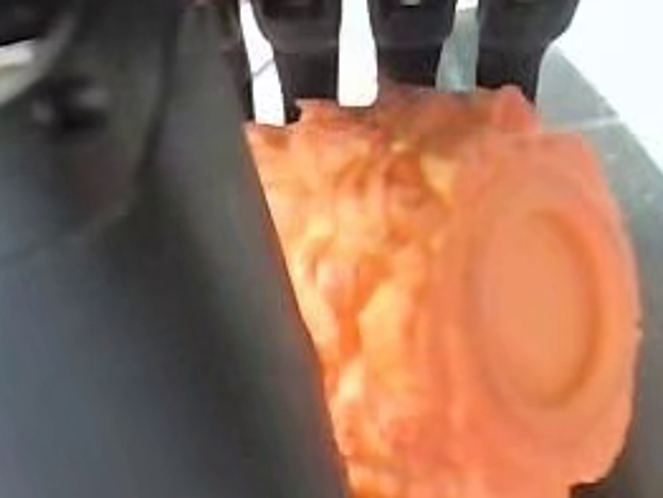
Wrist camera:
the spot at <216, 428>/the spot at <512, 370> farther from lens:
the spot at <512, 370>
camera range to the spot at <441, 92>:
11.7 cm
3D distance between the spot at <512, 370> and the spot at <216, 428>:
5.9 cm
